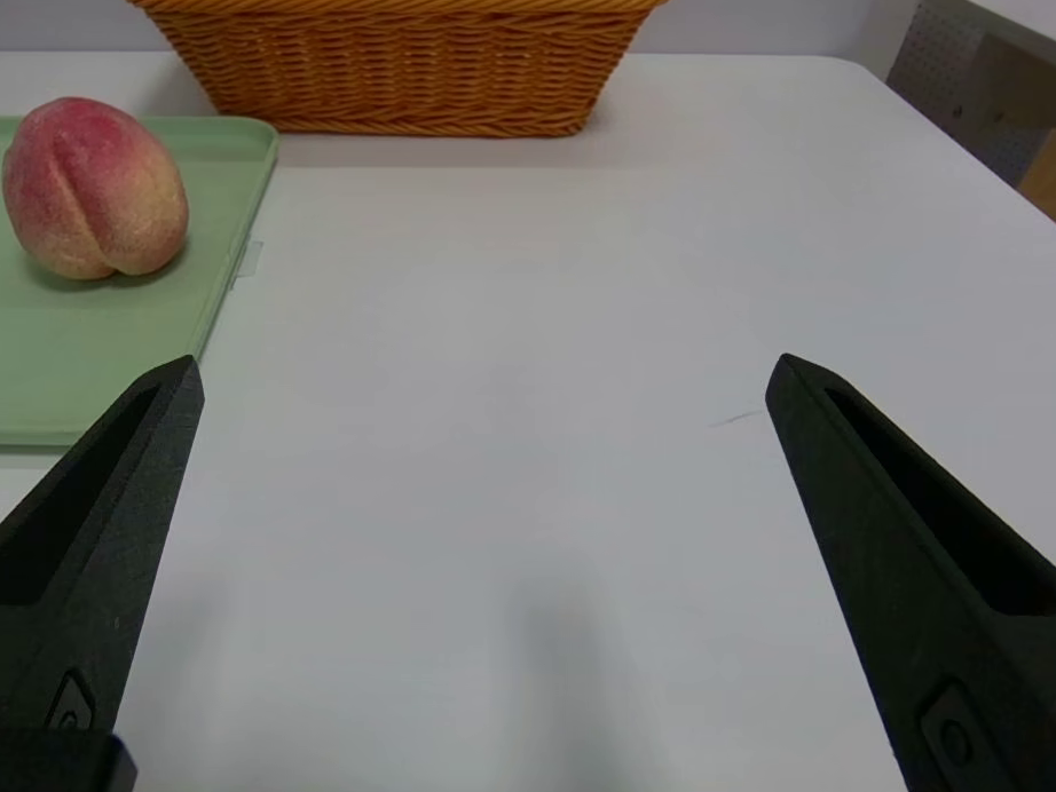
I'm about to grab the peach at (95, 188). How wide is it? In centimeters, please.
about 7.1 centimeters
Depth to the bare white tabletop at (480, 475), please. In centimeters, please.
about 24.9 centimeters
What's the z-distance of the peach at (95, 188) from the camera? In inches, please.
about 11.4 inches
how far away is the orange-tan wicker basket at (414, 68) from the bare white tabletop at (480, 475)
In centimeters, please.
about 27.0 centimeters
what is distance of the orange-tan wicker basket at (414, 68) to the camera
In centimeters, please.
about 41.3 centimeters
